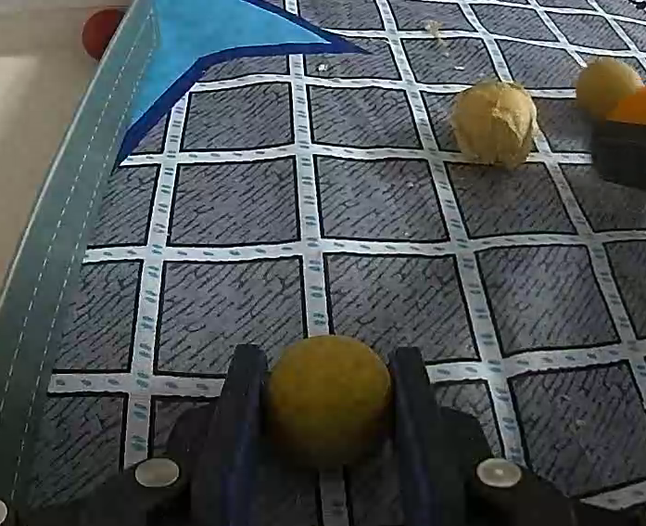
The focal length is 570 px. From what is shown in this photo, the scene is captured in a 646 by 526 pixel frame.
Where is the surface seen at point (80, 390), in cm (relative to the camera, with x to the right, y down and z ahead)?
(-5.8, 3.1, 12.5)

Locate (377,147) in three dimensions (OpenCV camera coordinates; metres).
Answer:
(0.018, -0.038, 0.183)

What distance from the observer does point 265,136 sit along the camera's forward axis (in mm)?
183

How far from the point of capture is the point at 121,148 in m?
0.177

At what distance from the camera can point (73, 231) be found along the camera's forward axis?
0.138 m

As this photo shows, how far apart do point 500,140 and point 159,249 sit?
0.106m

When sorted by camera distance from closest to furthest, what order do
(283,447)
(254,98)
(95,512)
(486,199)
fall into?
1. (95,512)
2. (283,447)
3. (486,199)
4. (254,98)

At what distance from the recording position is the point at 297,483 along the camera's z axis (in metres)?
0.116

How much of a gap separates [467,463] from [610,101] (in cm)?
15.7

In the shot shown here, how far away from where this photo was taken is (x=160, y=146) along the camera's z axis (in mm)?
179

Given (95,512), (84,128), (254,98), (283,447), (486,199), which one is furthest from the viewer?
(254,98)

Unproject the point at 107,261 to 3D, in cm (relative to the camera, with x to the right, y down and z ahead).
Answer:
(-5.9, 0.0, 14.9)

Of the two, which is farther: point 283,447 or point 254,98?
point 254,98

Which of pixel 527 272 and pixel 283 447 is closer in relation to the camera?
pixel 283 447

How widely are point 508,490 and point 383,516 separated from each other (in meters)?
0.045

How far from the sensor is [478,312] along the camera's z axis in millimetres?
146

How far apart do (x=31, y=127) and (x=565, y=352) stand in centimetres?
18.4

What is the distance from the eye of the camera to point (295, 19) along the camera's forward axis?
0.755ft

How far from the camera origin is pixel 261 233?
0.521ft

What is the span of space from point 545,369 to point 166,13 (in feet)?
0.692

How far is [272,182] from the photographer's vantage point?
171 millimetres

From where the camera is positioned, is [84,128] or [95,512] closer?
[95,512]
